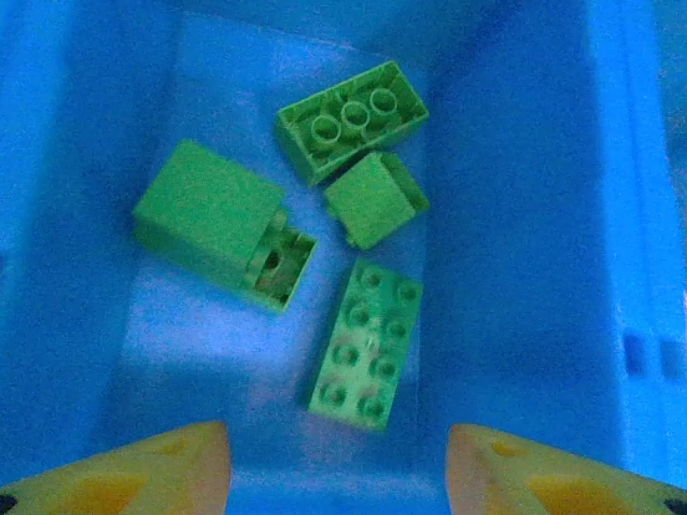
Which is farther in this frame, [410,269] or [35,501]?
[410,269]

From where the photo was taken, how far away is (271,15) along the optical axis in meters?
0.23

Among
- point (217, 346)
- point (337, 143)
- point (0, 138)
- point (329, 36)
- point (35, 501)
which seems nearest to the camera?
point (35, 501)

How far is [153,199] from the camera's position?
149 mm

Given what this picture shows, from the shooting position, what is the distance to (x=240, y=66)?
230 millimetres

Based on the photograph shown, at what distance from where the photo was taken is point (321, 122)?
21.1 centimetres

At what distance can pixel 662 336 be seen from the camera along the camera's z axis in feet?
0.39

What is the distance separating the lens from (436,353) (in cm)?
19.9

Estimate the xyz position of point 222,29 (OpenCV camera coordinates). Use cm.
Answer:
(-5.8, -10.9, 23.1)

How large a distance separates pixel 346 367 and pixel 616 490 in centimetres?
12.4

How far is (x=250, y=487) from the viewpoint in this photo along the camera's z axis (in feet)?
0.58

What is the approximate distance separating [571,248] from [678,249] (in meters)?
0.03

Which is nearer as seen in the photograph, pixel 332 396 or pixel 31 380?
pixel 31 380

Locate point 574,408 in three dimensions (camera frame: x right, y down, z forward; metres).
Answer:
(0.059, 0.039, 0.123)

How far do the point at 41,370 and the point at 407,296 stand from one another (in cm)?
13.5

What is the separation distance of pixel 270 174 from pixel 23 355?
0.459ft

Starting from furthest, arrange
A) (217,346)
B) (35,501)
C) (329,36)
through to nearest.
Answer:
(329,36), (217,346), (35,501)

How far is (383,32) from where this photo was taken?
0.765 ft

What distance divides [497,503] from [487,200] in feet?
0.43

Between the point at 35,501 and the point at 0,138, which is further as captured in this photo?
the point at 0,138

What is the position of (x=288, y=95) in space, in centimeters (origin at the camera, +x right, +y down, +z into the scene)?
(-2.7, -7.7, 23.2)

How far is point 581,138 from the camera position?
0.449ft

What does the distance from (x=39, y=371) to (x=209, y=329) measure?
9.1 cm
